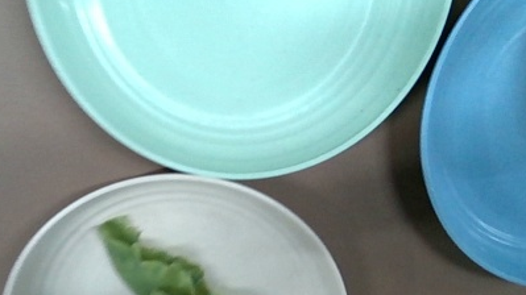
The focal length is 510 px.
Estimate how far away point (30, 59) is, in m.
0.263
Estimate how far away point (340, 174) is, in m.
0.293
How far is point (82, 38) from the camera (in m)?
0.248
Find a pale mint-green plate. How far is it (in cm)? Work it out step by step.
Position in the image: (236, 36)
Opposite edges: (38, 37), (438, 37)
Apparent size = 438 - 38 = 400 px
Real size ~ 18.8 cm
Depth = focal length * real size / apparent size = 510 * 18.8 / 400 = 24.0 cm
